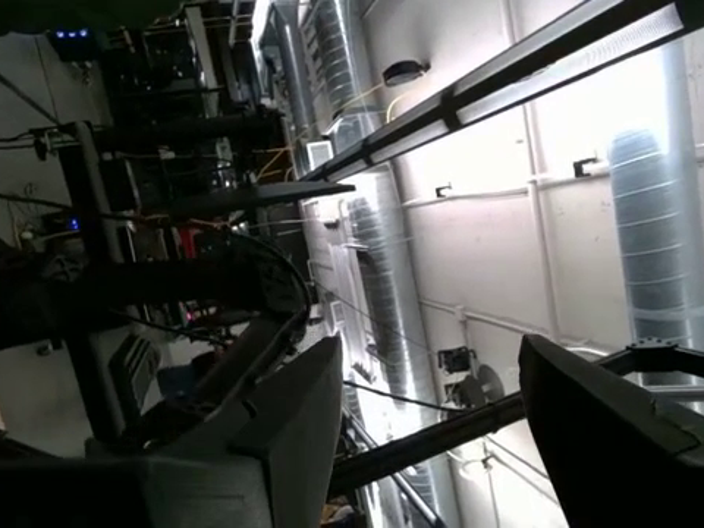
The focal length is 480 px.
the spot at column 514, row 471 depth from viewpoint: 3.9 m
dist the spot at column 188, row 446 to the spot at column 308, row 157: 5.5 m
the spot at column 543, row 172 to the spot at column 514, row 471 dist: 2.6 m
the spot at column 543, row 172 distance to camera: 2.8 m
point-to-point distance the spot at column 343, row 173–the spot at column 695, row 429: 3.9 m
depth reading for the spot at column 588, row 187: 2.5 m
